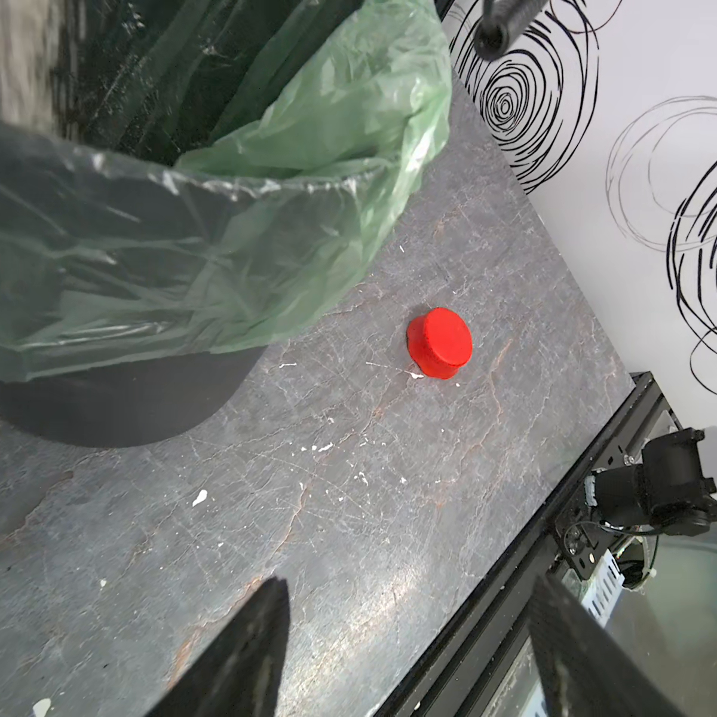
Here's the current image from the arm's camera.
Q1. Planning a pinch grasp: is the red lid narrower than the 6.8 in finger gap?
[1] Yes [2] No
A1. [1]

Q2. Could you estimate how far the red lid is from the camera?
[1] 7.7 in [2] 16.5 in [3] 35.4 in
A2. [2]

